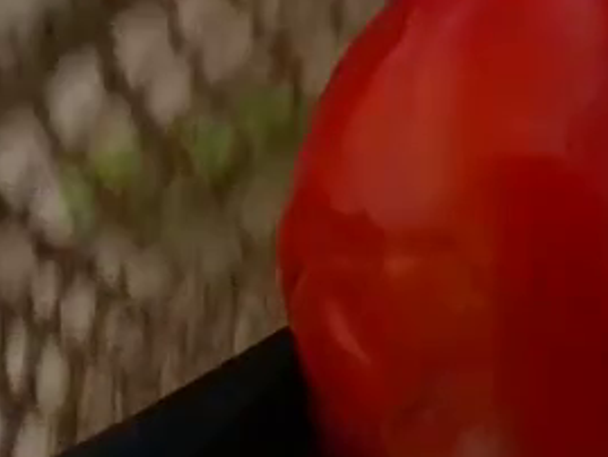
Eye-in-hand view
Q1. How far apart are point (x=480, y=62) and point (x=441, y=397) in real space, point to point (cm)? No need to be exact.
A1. 4 centimeters.

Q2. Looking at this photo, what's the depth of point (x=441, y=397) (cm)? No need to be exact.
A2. 9 centimeters.

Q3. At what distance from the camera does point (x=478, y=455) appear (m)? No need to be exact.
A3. 0.09 meters.

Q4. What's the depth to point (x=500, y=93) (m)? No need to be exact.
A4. 0.08 meters.

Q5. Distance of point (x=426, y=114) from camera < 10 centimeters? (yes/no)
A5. Yes.

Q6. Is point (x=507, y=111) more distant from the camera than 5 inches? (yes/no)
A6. No.

